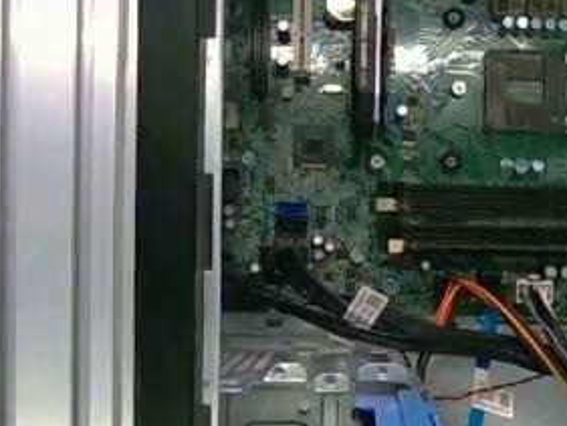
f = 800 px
Pixel (x=519, y=208) is how far from the camera? [cm] Roughly is fine. Write numbers in words.

Forty-one centimetres

How far would I have to move to get from pixel (x=555, y=309) to pixel (x=503, y=241) in a straight line? [cm] Roughly is fine. Write numbers in words.

Five centimetres

what is distance of pixel (x=99, y=27) to the camera
[cm] Roughly is fine. Write numbers in words.

Forty-five centimetres

What's the distance from my viewpoint to pixel (x=555, y=309)? [cm] Roughly is fine. Write numbers in words.

Forty centimetres

Camera-wise, pixel (x=53, y=257) or pixel (x=168, y=402), which is closer?

Pixel (x=168, y=402)

I need to know if pixel (x=503, y=241) is closer than 100 centimetres to the camera. Reply YES or NO.

YES

